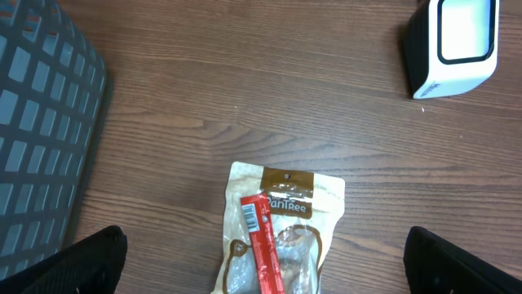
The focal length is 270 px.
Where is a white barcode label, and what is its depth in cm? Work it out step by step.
Location: (249, 208)
Opposite edges: (248, 204), (253, 231)
Apparent span = sqrt((253 - 248)^2 + (231 - 204)^2) = 27 px
True span: about 3.3 cm
Depth = focal length * true span / apparent span = 270 * 3.3 / 27 = 33.0 cm
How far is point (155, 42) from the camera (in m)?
0.40
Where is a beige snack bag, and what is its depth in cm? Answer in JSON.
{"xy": [305, 193], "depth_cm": 34.8}
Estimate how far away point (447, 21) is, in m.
0.32
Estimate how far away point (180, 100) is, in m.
0.38
